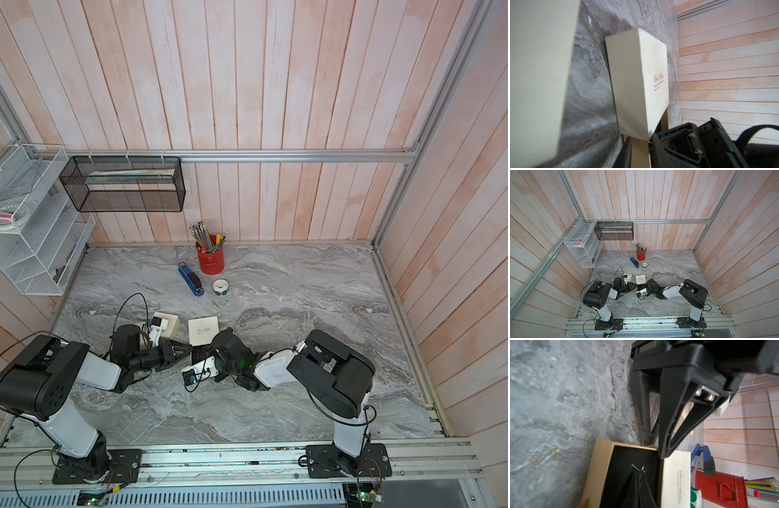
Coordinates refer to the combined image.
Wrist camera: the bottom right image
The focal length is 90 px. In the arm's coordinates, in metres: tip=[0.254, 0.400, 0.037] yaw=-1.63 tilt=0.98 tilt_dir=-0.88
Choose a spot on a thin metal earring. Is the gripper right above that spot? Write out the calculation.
Thin metal earring: pixel (635, 467)
Going straight down, the gripper lands at: (625, 471)
Offset right in the picture ≈ -0.004 m
Offset up in the picture ≈ 0.009 m
Picture right, in the arm's axes = (cos(yaw), sin(yaw)) = (cos(-1.63), sin(-1.63)) = (-0.059, -0.998)
Picture up, in the arm's axes = (-sin(yaw), cos(yaw)) = (0.998, -0.059)
Move = offset right * picture right + offset up * picture up = -0.004 * (-0.059, -0.998) + 0.009 * (0.998, -0.059) = (0.009, 0.003) m
Goal = tip + move = (0.254, 0.400) + (0.009, 0.003) = (0.263, 0.403) m
Length of the move = sqrt(0.009^2 + 0.003^2) = 0.009 m
Lined up (within 0.02 m)? 0.009 < 0.02, so yes
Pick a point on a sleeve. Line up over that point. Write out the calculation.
Sleeve: pixel (674, 471)
Going straight down, the gripper lands at: (625, 471)
Offset right in the picture ≈ 0.052 m
Offset up in the picture ≈ -0.004 m
Picture right, in the arm's axes = (cos(yaw), sin(yaw)) = (cos(-1.63), sin(-1.63)) = (-0.059, -0.998)
Picture up, in the arm's axes = (-sin(yaw), cos(yaw)) = (0.998, -0.059)
Move = offset right * picture right + offset up * picture up = 0.052 * (-0.059, -0.998) + (-0.004) * (0.998, -0.059) = (-0.007, -0.052) m
Goal = tip + move = (0.254, 0.400) + (-0.007, -0.052) = (0.247, 0.348) m
Length of the move = sqrt((-0.007)^2 + (-0.052)^2) = 0.052 m
Lined up before the move (within 0.02 m)? 0.052 >= 0.02, so no
